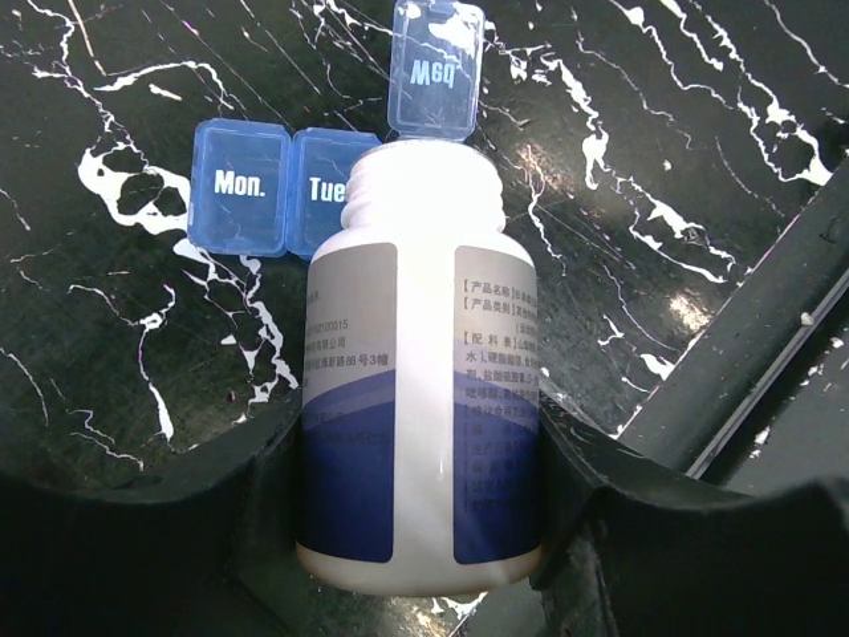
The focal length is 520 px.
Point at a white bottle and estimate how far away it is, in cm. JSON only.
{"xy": [422, 500], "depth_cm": 8.6}
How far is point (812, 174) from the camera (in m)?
0.21
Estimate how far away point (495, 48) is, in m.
0.19
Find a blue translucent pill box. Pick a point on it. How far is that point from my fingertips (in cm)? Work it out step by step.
Where the fingertips would meet: pixel (419, 390), depth ≈ 14.9 cm
Blue translucent pill box: pixel (267, 198), depth ≈ 15.4 cm
Forward = object depth - fingertip depth = 15.4 - 14.9 = 0.5 cm
Right of the fingertips ≈ -4.6 cm
Down from the fingertips ≈ -5.7 cm
Distance = √(forward² + right² + down²) = √(0.5² + (-4.6)² + (-5.7)²) = 7.3 cm
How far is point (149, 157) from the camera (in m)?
0.17
